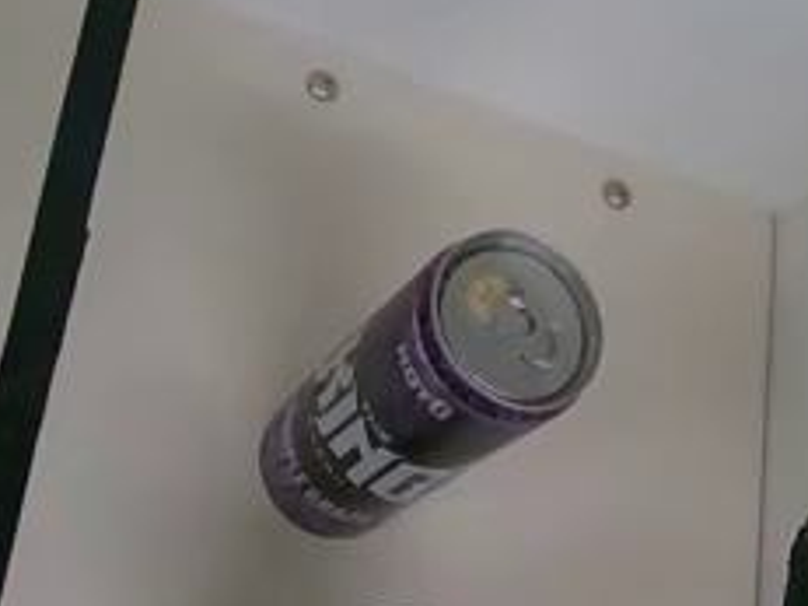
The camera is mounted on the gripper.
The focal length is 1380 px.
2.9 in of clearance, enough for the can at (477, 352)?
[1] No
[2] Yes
[2] Yes
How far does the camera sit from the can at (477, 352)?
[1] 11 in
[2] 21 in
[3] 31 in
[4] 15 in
[4] 15 in
